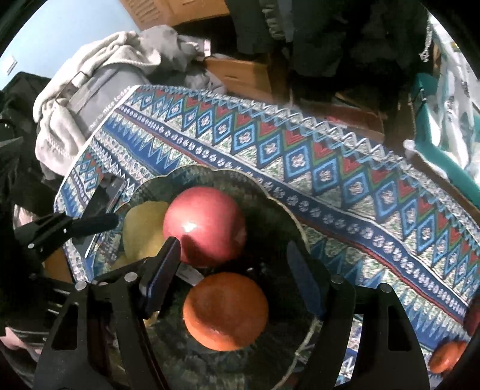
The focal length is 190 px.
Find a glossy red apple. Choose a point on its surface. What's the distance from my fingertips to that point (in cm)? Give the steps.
Where the fingertips would meet: at (233, 245), depth ≈ 12.9 cm
Glossy red apple: at (207, 221), depth ≈ 13.2 cm
Forward = object depth - fingertip depth = 13.2 - 12.9 = 0.3 cm
Right of the fingertips ≈ -1.9 cm
Down from the fingertips ≈ -1.7 cm
Total distance = √(forward² + right² + down²) = √(0.3² + (-1.9)² + (-1.7)²) = 2.6 cm
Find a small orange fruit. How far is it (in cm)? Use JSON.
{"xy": [225, 310], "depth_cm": 10.7}
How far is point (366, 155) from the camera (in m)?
0.157
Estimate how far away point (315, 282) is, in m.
0.071
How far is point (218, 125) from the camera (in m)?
0.239
